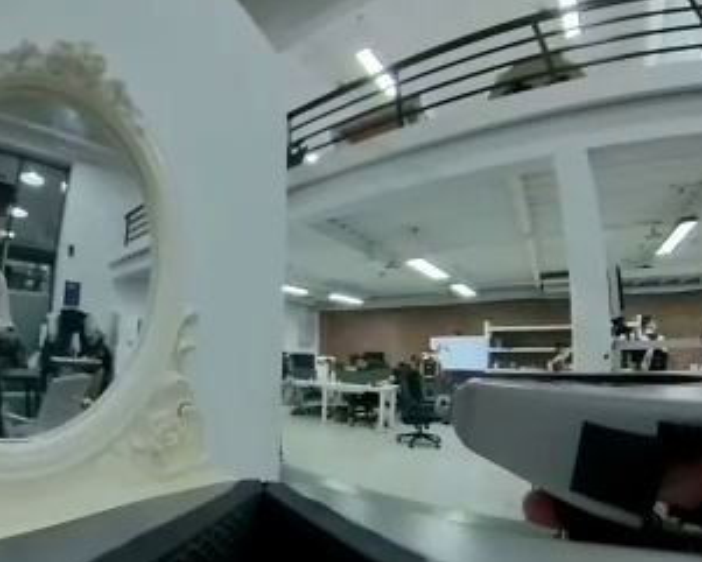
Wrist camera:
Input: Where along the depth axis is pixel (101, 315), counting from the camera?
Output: 49.4 cm
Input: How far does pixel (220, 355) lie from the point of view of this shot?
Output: 69.1 cm
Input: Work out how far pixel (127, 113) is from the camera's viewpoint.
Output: 50.8 cm
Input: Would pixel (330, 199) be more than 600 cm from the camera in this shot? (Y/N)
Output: N
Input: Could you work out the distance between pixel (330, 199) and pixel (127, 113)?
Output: 285.6 cm
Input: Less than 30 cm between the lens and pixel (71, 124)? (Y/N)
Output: N
